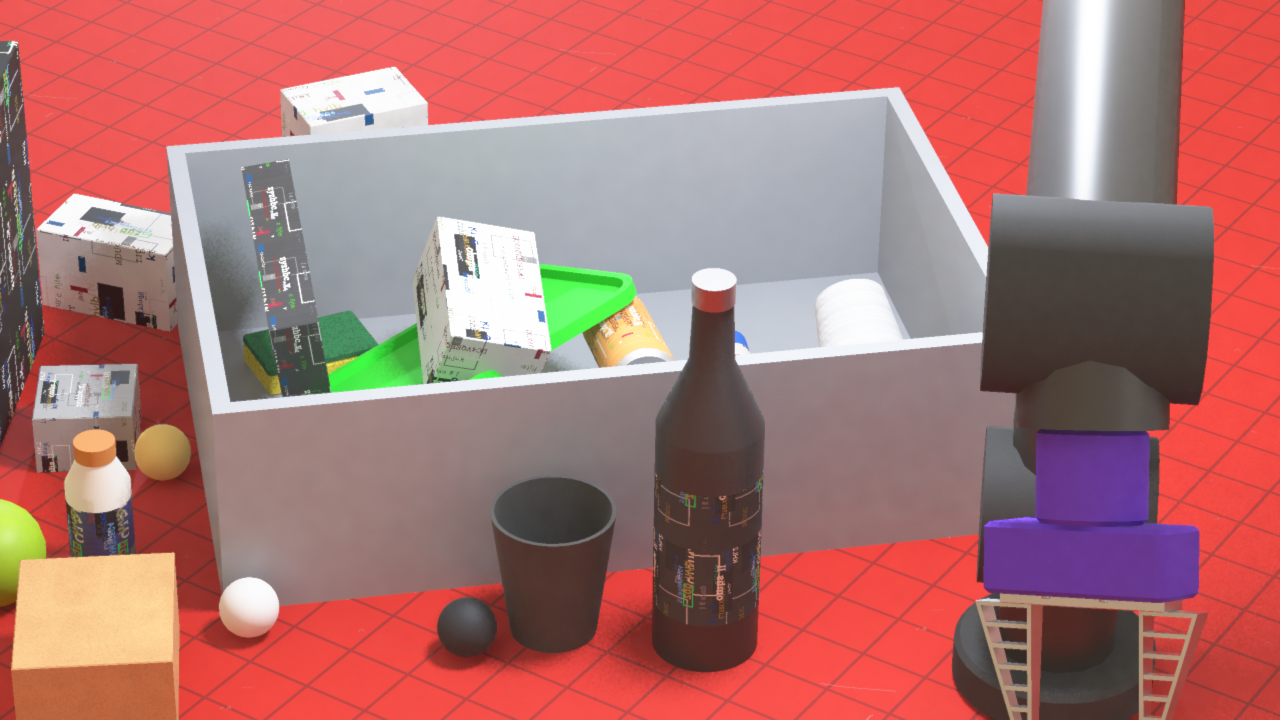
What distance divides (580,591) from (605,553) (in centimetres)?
3.2

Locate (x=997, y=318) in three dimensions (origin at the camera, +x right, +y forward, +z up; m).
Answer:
(0.189, 1.878, 0.022)

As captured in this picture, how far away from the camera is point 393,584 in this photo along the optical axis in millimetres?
2595

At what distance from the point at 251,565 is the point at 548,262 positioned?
47.9cm

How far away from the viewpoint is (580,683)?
2511 millimetres

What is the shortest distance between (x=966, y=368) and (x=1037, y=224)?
0.710m

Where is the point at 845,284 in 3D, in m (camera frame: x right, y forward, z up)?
(0.156, 2.695, 0.057)

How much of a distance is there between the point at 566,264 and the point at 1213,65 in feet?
2.456

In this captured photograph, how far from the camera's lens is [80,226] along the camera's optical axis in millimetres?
2908

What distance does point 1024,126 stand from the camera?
10.599 ft

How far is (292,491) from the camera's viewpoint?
8.320ft

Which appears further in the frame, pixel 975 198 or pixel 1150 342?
pixel 975 198

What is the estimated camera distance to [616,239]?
2.932 meters

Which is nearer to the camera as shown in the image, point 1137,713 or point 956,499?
point 1137,713

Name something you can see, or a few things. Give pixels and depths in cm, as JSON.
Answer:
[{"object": "ball", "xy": [162, 452], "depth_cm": 269.6}]

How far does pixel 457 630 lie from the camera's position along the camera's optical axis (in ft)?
8.233

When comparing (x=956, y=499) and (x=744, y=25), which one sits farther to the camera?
(x=744, y=25)

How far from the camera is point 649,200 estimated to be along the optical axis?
9.576ft
